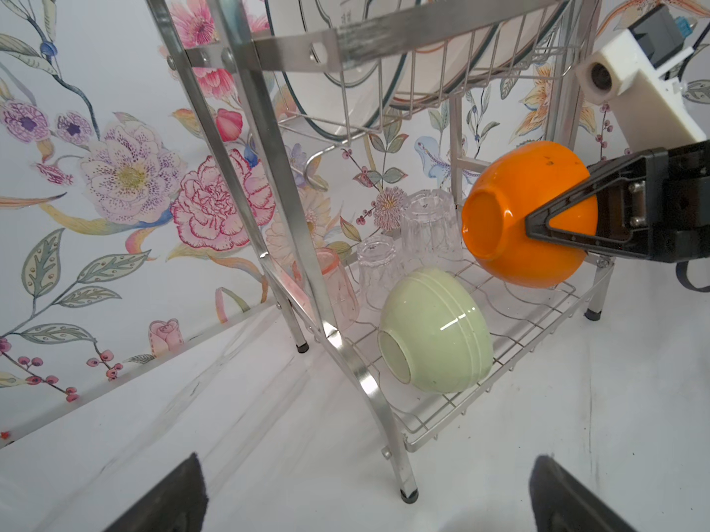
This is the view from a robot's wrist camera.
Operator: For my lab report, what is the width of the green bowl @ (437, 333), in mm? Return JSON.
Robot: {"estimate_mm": 88}
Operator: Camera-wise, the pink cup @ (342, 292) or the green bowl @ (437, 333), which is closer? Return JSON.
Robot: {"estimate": "green bowl"}
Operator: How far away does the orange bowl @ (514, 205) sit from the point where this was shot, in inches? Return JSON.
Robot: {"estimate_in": 9.9}
